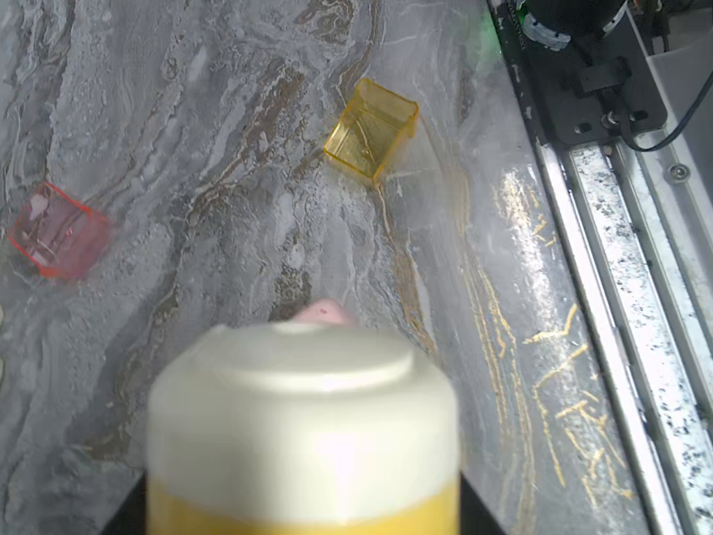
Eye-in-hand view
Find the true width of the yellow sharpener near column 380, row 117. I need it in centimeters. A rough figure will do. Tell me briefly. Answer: 5 cm
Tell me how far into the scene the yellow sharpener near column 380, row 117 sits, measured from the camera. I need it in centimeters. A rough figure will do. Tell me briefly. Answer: 33 cm from the camera.
